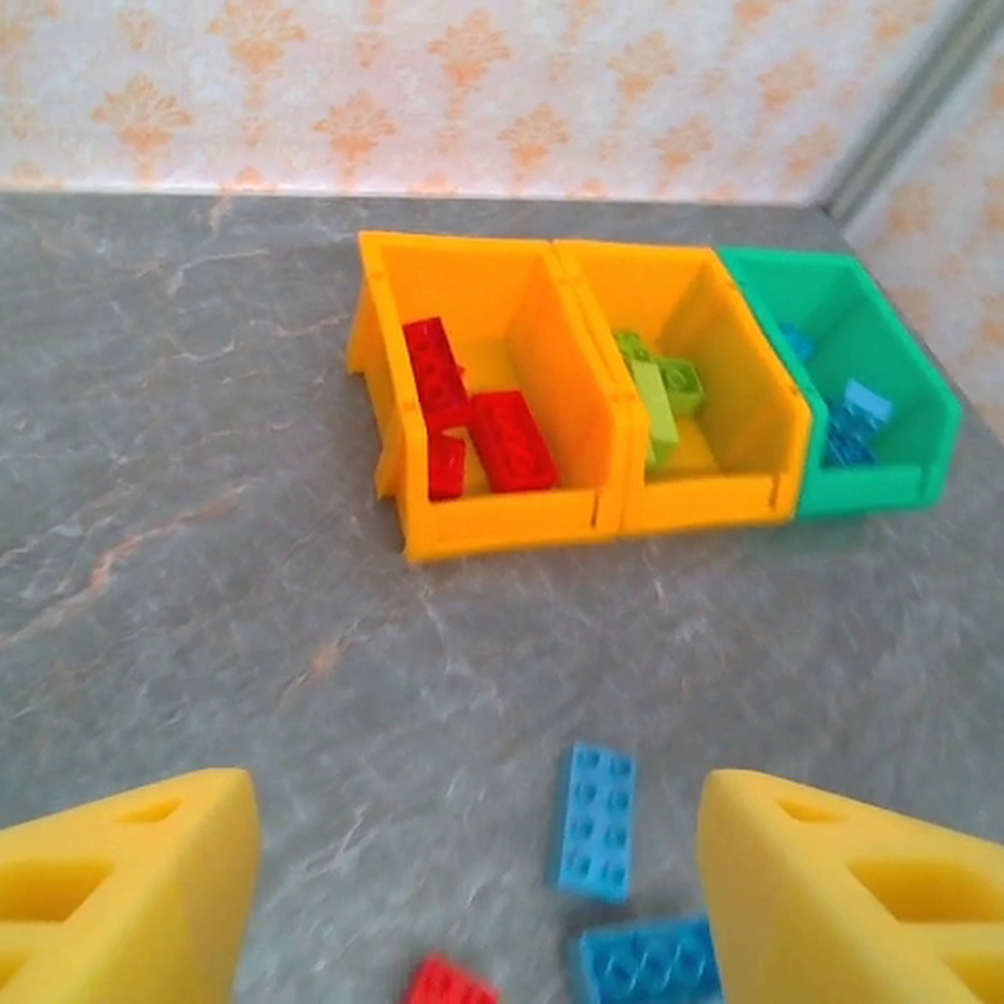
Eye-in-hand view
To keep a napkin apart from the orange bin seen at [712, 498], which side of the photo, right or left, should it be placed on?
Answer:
left
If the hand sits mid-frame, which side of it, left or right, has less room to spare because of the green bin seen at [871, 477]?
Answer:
right
